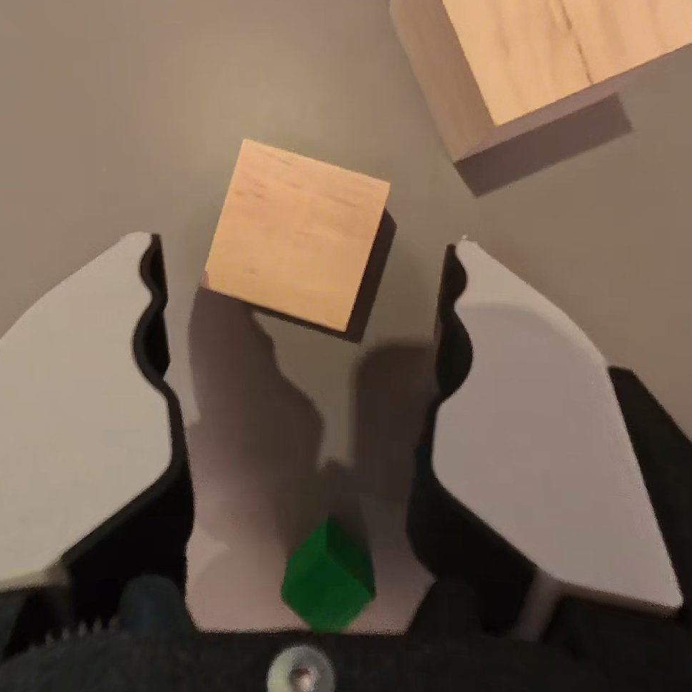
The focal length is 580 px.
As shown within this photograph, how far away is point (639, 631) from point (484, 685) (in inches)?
0.77

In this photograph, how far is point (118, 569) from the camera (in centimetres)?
6.8

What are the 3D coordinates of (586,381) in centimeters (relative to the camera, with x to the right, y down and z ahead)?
(3.6, 0.4, 9.1)

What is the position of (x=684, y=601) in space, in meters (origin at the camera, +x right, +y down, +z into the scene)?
(0.035, 0.025, 0.066)

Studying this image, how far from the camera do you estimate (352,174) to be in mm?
140

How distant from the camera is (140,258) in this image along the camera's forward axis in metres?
0.11

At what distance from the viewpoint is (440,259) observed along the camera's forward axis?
0.18m

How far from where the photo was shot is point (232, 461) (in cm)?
19.0

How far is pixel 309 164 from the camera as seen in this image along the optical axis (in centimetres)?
13.9

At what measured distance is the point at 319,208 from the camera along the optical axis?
0.14 meters

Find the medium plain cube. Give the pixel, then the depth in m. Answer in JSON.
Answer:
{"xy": [296, 235], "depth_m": 0.142}

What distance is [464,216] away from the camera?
0.588 ft

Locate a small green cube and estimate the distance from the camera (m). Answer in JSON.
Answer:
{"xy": [328, 573], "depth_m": 0.175}
